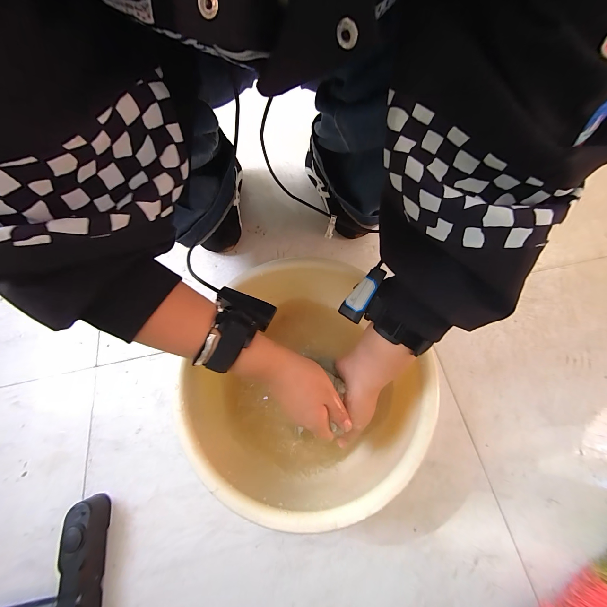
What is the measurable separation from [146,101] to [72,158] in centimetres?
6.6

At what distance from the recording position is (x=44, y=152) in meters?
0.157

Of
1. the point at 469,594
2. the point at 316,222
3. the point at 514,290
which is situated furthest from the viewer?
the point at 316,222

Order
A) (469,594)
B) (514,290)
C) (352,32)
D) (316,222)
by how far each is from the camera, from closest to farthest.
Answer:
(352,32), (514,290), (469,594), (316,222)

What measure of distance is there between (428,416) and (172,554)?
39.8 cm

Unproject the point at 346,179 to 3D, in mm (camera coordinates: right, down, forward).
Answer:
(71, -203, 434)

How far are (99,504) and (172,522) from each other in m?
0.107

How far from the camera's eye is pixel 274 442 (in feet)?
1.303

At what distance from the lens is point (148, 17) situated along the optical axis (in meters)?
0.167

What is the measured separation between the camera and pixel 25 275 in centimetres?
17.7

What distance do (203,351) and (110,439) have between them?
329mm

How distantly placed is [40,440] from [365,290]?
565mm

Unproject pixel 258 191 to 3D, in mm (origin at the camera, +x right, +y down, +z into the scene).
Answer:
(-104, -260, 615)

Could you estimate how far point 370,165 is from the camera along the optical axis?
1.261 ft

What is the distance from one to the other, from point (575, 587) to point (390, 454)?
0.896 ft

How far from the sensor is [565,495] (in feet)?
1.217

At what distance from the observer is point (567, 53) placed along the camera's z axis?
0.457ft

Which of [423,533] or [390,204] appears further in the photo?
[423,533]

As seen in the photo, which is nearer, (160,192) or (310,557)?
(160,192)

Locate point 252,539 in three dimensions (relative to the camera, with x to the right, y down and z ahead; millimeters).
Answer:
(-71, 328, 370)

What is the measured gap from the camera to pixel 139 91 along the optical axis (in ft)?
0.607

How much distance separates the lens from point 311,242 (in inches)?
21.90

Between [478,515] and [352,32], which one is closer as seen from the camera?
[352,32]
